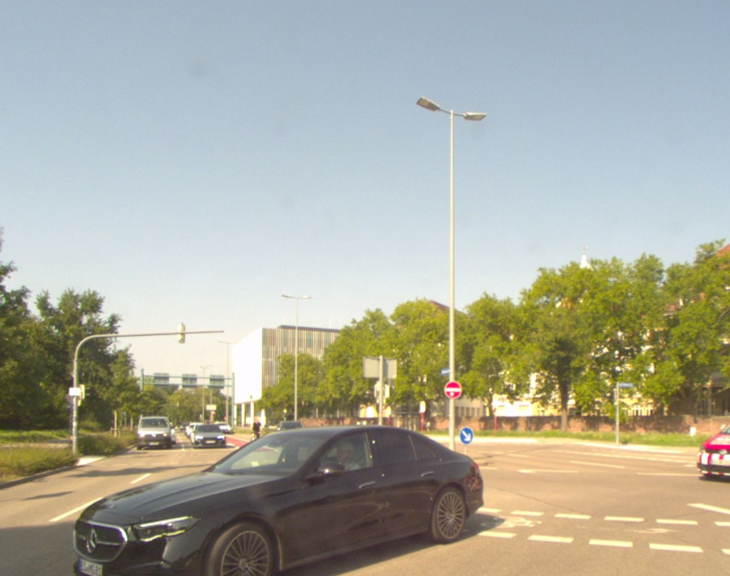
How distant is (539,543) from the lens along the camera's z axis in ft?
22.6

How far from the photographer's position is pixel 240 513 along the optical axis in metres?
4.60

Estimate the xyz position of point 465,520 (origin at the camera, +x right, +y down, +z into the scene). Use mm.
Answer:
(1264, 2863, 6687)

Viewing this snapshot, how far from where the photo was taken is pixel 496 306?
213ft

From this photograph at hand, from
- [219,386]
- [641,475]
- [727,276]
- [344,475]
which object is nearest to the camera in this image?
[344,475]

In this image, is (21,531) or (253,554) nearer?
(253,554)

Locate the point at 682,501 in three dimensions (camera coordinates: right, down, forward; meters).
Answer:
(6.00, 3.93, 9.92)

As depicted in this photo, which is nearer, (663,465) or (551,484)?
(551,484)

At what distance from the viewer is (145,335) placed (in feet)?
83.9

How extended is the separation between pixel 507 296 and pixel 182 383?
40442 mm

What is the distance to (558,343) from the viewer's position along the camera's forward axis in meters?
43.2

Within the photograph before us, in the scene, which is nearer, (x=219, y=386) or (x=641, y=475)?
(x=641, y=475)

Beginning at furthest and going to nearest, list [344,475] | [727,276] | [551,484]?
[727,276] → [551,484] → [344,475]

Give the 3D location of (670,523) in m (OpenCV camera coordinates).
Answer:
(4.67, 3.51, 7.95)

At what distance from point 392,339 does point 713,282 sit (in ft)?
120

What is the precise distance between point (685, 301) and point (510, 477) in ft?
178

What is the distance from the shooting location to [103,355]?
246 ft

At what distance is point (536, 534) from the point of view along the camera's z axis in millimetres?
7420

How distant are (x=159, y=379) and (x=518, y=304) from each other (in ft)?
144

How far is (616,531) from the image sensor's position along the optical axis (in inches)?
295

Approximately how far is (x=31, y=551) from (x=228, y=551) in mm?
4789

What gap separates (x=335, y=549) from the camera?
5.10 metres

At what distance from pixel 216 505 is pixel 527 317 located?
61220 mm
